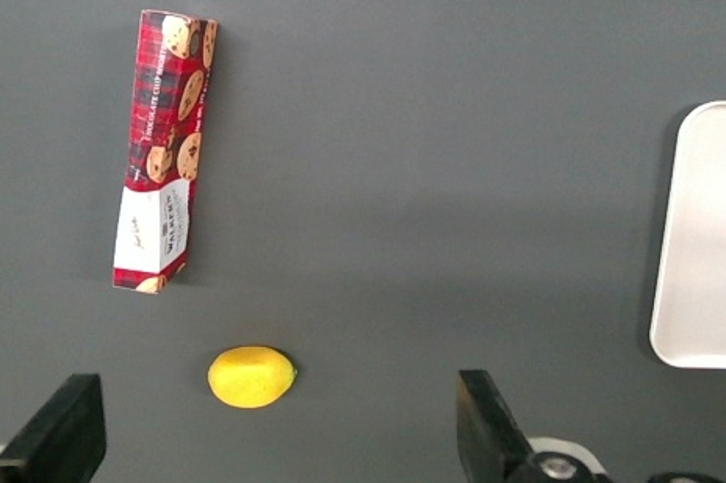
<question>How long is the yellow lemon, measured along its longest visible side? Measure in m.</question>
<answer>0.084 m</answer>
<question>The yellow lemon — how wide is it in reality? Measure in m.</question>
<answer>0.057 m</answer>
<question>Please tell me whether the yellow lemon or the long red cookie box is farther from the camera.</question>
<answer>the yellow lemon</answer>
